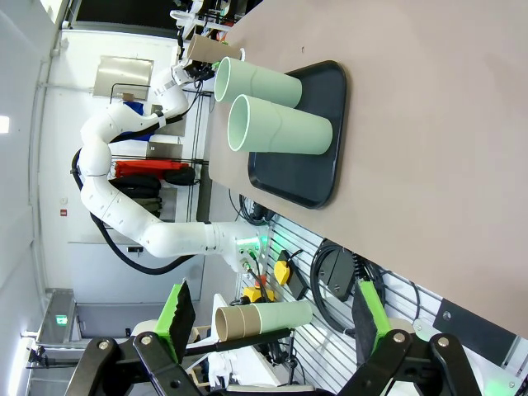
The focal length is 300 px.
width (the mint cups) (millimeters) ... 75
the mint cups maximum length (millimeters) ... 175
